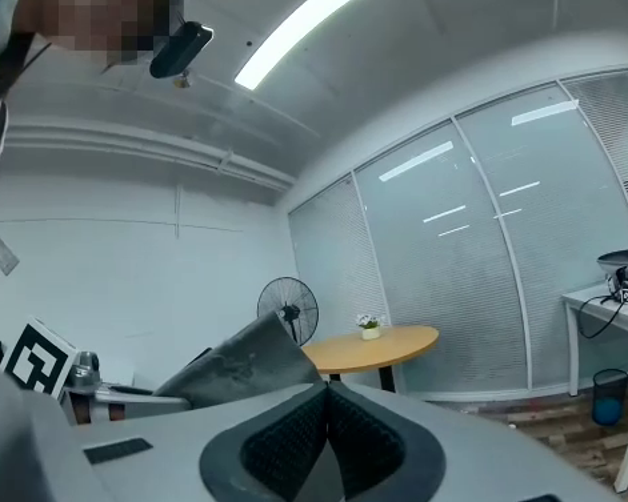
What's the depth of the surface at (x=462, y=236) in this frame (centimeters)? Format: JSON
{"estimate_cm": 134.6}
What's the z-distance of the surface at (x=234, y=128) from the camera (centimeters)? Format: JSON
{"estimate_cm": 253.0}
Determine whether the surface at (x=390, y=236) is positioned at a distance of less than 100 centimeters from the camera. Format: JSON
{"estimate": false}
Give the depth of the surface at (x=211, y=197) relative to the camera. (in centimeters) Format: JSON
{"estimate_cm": 233.7}
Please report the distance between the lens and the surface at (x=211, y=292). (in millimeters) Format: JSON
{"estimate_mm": 1949}
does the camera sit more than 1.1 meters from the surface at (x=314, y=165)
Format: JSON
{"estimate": true}
